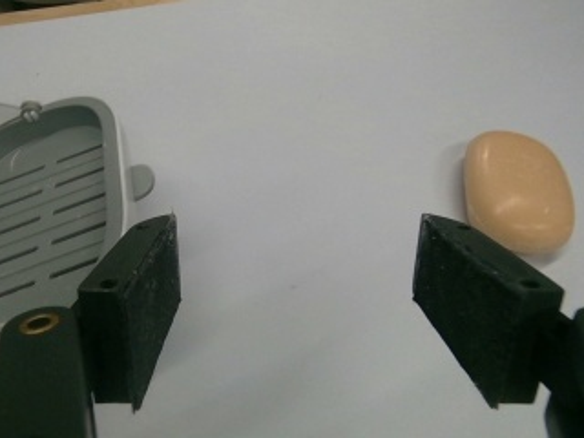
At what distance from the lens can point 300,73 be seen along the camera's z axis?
1.055ft

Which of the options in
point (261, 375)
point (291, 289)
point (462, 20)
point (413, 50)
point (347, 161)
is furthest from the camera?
point (462, 20)

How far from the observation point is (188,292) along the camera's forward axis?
186 mm

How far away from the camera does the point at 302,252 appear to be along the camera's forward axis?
21.0cm

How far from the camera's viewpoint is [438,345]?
18.7cm

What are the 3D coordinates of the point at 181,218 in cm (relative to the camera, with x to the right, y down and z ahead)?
(-6.1, 0.0, 21.3)

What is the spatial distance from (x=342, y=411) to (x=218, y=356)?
56 mm

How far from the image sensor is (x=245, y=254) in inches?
8.03

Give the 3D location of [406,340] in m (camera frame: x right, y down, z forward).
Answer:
(0.052, 0.056, 0.186)

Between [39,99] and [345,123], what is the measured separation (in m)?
0.217

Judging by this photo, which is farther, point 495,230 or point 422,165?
point 422,165

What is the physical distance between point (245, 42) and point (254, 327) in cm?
26.4

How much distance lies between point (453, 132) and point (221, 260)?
19.8 centimetres

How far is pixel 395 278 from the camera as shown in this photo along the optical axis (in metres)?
0.207

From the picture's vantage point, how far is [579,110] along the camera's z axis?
336 mm

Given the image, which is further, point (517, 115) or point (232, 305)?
point (517, 115)

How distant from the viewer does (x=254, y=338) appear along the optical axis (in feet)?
0.578

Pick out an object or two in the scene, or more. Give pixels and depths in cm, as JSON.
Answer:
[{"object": "soap", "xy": [519, 190], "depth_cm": 22.6}]
